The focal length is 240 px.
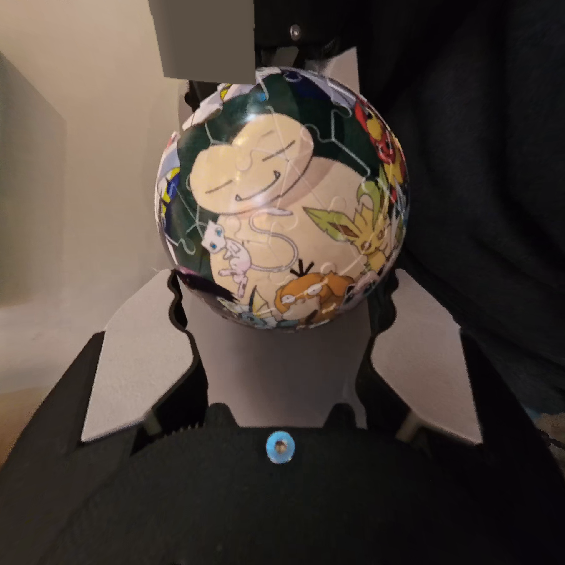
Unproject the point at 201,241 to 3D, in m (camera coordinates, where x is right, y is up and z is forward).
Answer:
(-0.028, 0.014, 0.083)

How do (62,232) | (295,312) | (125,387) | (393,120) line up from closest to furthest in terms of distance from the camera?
(125,387) < (295,312) < (62,232) < (393,120)

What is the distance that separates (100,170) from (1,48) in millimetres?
110

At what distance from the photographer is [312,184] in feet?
0.247

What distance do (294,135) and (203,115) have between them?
0.034m

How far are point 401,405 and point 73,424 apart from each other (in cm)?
8.0

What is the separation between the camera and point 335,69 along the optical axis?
13.7 cm

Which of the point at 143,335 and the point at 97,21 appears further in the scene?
the point at 97,21

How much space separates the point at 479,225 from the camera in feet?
0.521

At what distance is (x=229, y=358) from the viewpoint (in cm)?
19.1

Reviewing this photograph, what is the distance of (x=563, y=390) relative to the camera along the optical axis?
21.0 centimetres

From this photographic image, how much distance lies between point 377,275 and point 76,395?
0.103 m

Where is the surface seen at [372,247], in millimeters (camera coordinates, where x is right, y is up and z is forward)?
(33, 13, 87)

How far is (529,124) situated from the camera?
0.406 feet

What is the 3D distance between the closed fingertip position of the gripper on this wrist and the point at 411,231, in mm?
132

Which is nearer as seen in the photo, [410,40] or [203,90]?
[203,90]

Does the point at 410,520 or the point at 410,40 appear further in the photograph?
the point at 410,40

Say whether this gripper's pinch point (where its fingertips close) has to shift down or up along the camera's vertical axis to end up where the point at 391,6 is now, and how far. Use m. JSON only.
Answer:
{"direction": "up", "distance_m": 0.146}

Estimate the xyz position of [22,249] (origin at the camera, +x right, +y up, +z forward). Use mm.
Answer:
(-184, 23, 168)

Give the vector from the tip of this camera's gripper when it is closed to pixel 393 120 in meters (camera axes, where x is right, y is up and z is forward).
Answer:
(0.091, 0.123, 0.052)

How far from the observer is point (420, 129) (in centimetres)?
17.3

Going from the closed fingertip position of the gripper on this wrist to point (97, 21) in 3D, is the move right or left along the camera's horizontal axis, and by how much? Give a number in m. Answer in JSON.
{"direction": "left", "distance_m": 0.148}

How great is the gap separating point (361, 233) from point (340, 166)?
0.076ft

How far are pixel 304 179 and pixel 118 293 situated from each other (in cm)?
17.1

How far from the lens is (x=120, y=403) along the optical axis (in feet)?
0.198

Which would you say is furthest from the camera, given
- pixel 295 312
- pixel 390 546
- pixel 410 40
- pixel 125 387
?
pixel 410 40

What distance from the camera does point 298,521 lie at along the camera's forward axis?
4.0cm
